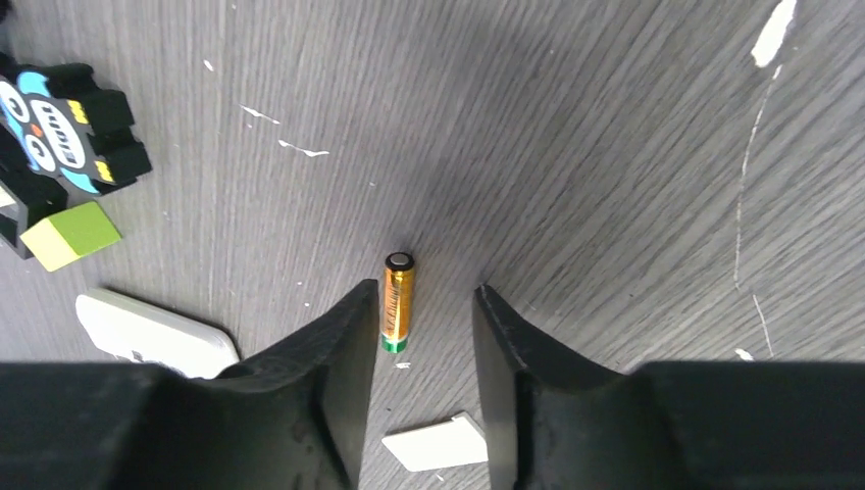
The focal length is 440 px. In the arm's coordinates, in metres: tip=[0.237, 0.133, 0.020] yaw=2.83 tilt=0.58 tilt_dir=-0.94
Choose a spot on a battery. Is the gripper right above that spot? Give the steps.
Battery: pixel (401, 260)
Going straight down, the gripper lands at: (438, 282)
Gap right in the picture: about -0.013 m
Gap up in the picture: about 0.007 m
Picture right, in the arm's axes = (cos(yaw), sin(yaw)) = (cos(2.83), sin(2.83)) = (-0.952, 0.307)
Picture up, in the arm's axes = (-sin(yaw), cos(yaw)) = (-0.307, -0.952)
Move = gap right * picture right + gap up * picture up = -0.013 * (-0.952, 0.307) + 0.007 * (-0.307, -0.952) = (0.010, -0.011) m
Target = tip + move = (0.237, 0.133) + (0.010, -0.011) = (0.247, 0.122) m
Distance to move = sqrt(0.010^2 + (-0.011)^2) = 0.015 m
Lined up (within 0.02 m)? 0.015 < 0.02, so yes
